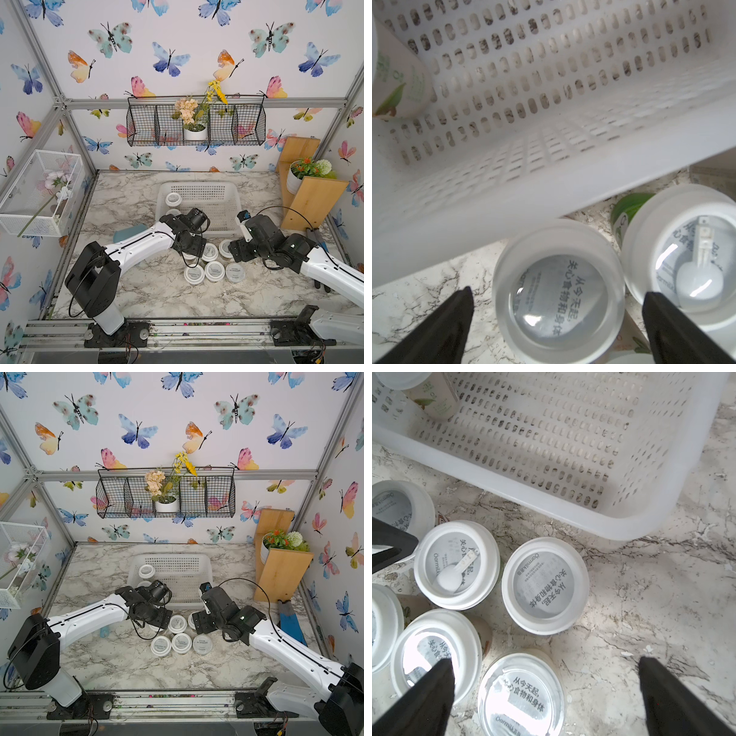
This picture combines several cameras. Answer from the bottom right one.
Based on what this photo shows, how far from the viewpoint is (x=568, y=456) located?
0.864 ft

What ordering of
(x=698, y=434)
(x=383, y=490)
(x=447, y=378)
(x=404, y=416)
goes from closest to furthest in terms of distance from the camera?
(x=698, y=434)
(x=383, y=490)
(x=447, y=378)
(x=404, y=416)

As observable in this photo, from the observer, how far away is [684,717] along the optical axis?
2.92 inches

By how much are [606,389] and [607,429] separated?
0.050 meters

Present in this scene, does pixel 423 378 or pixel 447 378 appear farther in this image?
pixel 447 378

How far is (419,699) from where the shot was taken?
73 mm

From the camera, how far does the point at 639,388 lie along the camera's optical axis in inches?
10.69

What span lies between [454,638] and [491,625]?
0.080m

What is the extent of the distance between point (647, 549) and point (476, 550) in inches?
6.96

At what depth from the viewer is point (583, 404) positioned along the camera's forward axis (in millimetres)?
270

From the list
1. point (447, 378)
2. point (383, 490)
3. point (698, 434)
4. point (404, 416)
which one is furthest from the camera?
point (404, 416)

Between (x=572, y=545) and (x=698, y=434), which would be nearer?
(x=698, y=434)

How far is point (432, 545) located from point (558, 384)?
237 millimetres

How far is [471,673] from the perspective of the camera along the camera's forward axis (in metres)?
0.170

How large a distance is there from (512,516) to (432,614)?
130 millimetres

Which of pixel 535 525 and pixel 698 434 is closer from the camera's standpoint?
pixel 698 434

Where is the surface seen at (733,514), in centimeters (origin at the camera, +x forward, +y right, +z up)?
(25.0, 18.9, 4.0)

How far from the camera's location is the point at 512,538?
0.847 ft

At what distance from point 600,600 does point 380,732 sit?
8.23 inches

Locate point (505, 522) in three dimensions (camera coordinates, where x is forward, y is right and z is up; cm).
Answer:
(26.1, -5.7, 3.5)

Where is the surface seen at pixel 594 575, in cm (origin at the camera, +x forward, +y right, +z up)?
(25.0, 4.3, -2.1)

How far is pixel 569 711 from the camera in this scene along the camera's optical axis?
235 mm

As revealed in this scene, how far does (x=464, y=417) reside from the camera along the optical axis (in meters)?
0.276
